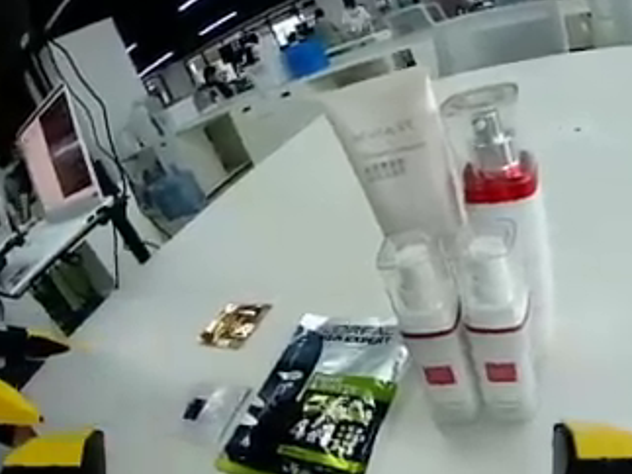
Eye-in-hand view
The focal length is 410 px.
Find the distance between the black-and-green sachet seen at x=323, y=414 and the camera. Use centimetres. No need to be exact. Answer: approx. 26 cm
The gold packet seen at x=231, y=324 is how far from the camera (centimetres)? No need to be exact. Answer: approx. 42 cm
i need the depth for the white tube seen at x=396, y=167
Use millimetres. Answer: approx. 206 mm
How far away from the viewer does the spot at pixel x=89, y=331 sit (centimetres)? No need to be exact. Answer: approx. 57 cm
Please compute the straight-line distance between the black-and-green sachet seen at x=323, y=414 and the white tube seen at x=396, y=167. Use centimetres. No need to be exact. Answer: approx. 17 cm
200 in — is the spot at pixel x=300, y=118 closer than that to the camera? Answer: yes
